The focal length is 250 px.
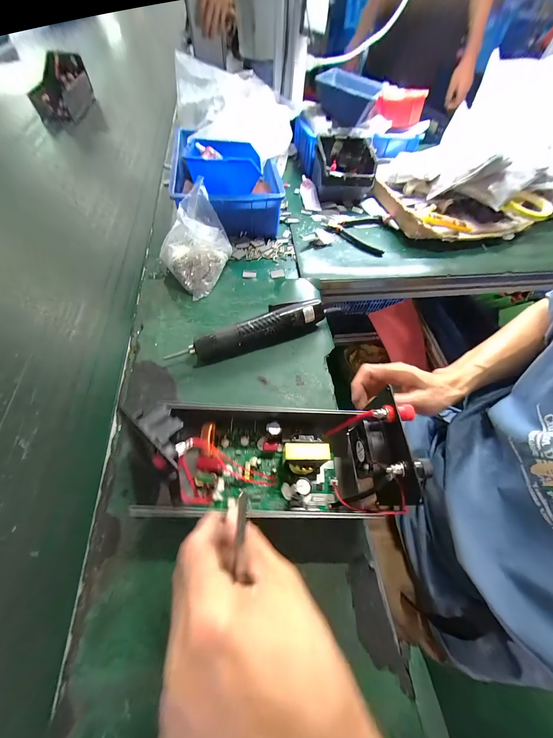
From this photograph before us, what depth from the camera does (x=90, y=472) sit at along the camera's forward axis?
0.319 meters

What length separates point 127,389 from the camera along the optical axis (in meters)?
0.327

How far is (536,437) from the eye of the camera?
0.767 ft

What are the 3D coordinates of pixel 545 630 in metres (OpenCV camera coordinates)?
(0.214, 0.208, 0.200)

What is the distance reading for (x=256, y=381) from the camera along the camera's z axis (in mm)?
351

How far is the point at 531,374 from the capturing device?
28.6cm

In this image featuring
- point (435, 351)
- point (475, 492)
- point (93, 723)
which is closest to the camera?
point (93, 723)

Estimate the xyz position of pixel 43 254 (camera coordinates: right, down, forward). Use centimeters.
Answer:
(-84.0, -41.3, 90.7)

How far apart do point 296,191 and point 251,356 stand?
0.465 m

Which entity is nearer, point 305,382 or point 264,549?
point 264,549

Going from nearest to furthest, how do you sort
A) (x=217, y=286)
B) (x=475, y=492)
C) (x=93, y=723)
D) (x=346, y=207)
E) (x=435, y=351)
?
(x=93, y=723) → (x=475, y=492) → (x=217, y=286) → (x=346, y=207) → (x=435, y=351)

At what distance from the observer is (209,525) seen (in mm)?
176

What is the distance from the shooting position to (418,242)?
51.2 cm

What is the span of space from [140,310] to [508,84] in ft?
2.997

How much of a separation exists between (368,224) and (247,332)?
0.399 meters

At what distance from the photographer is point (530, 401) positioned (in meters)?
0.269

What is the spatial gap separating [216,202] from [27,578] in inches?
21.24

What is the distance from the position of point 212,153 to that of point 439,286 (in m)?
0.498

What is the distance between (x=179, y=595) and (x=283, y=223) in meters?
0.596

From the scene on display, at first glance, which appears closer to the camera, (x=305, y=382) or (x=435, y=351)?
(x=305, y=382)

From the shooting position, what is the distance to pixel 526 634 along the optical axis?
0.209 meters

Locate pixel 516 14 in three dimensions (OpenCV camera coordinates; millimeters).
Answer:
(989, -1457, 1035)

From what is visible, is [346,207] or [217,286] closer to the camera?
[217,286]
